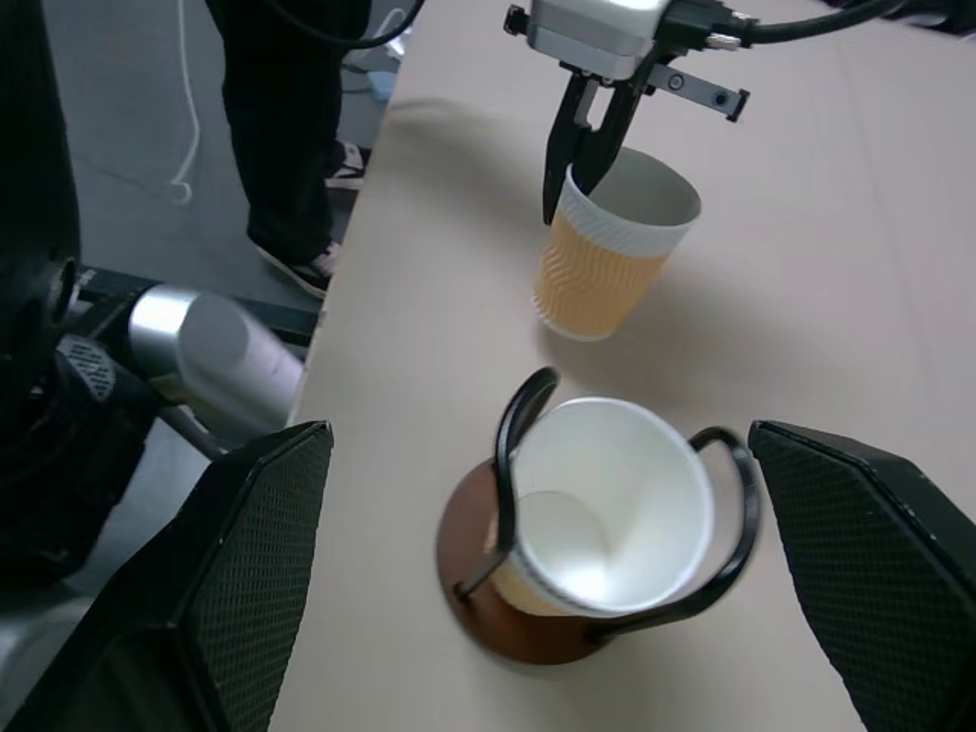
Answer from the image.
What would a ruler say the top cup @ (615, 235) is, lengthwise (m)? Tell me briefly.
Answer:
Somewhere around 0.10 metres.
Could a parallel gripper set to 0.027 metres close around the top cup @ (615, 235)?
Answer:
no
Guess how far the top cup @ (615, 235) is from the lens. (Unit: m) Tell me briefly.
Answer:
Roughly 0.28 metres.
